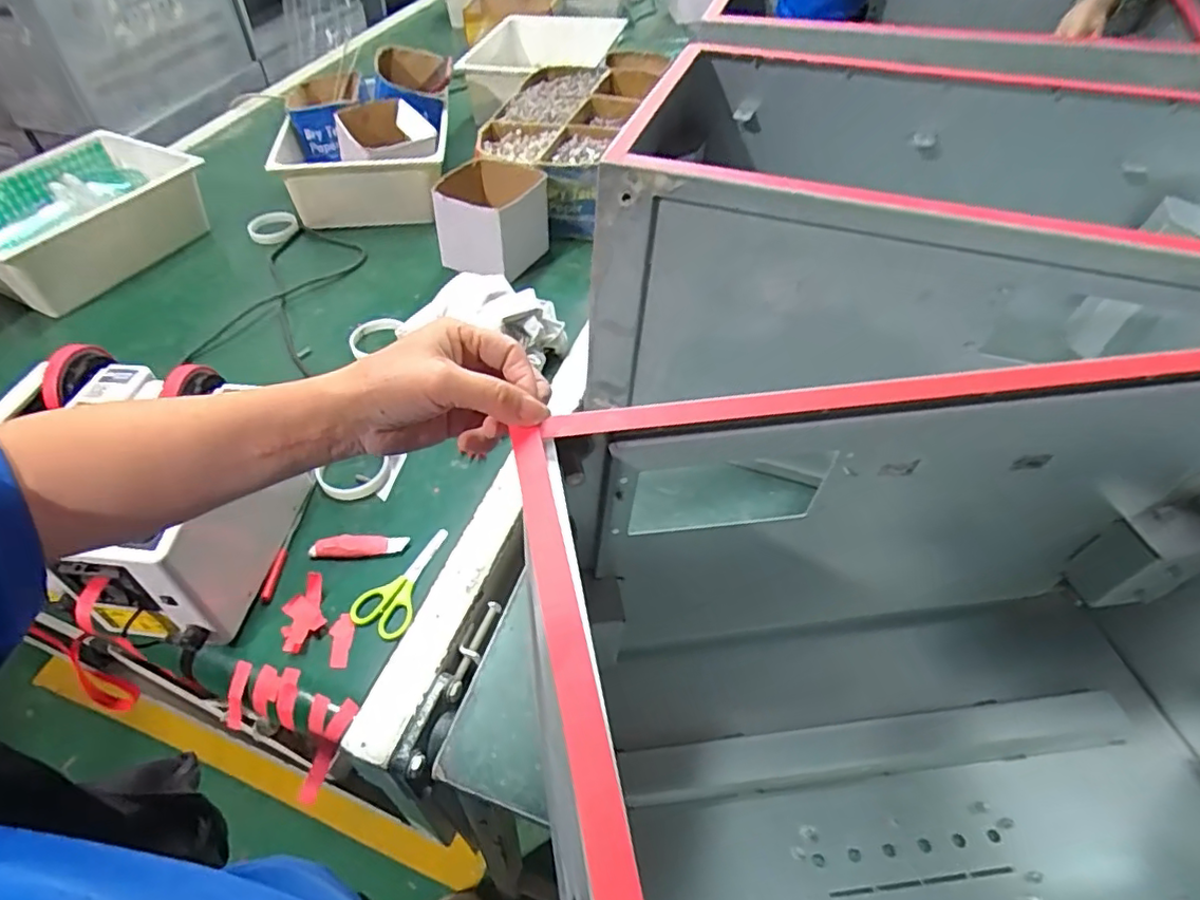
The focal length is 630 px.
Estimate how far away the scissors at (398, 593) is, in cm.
63.5
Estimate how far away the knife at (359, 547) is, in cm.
65.7
